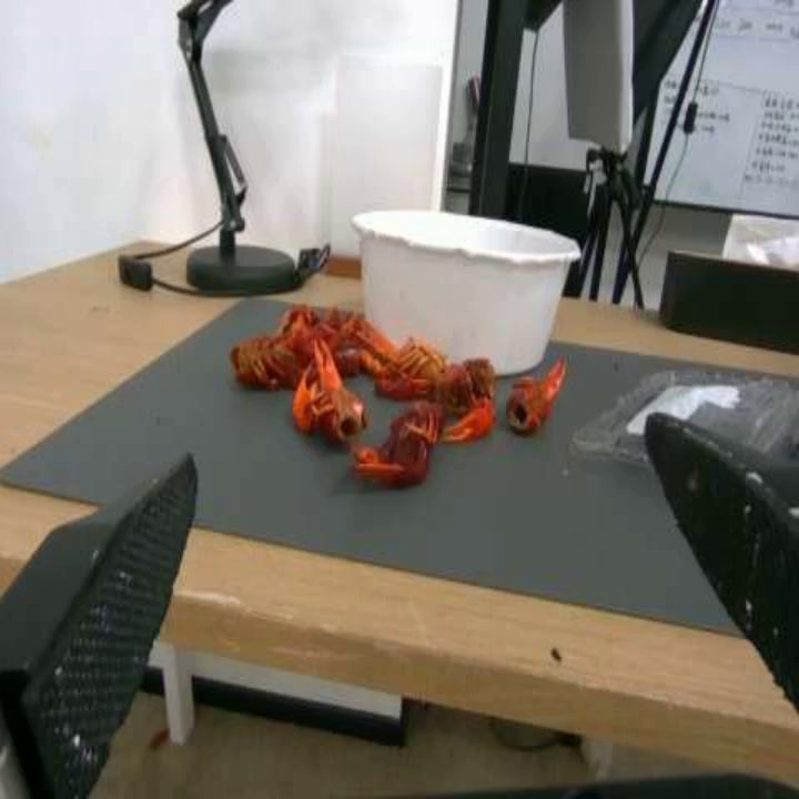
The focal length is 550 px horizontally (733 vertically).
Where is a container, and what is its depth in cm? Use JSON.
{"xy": [467, 284], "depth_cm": 46.0}
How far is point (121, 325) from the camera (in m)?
0.542
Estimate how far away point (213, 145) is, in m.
0.704
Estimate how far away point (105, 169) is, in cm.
85.7
